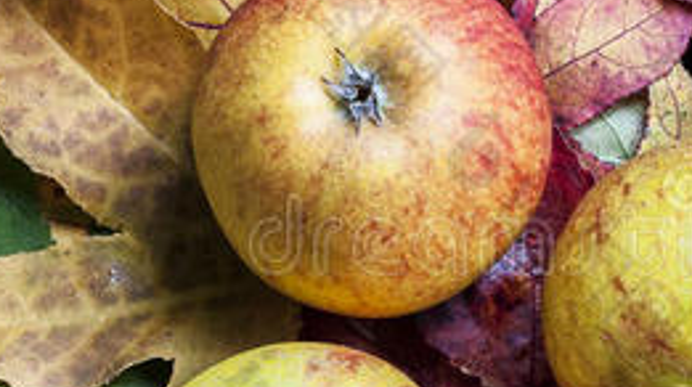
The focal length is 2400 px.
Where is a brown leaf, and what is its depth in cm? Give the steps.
Location: (605, 43)
Endpoints: (544, 80), (674, 3)
Apparent size = sqrt((674 - 544)^2 + (80 - 3)^2) = 151 px
Physical size: about 3.1 cm
Distance from the camera = focal length * physical size / apparent size = 2400 * 3.1 / 151 = 49.3 cm
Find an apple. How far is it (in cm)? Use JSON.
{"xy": [372, 133], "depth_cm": 44.8}
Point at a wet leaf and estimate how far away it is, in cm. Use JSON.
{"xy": [99, 173], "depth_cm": 47.5}
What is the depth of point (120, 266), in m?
0.475
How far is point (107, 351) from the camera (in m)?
0.470
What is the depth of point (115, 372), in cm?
47.0
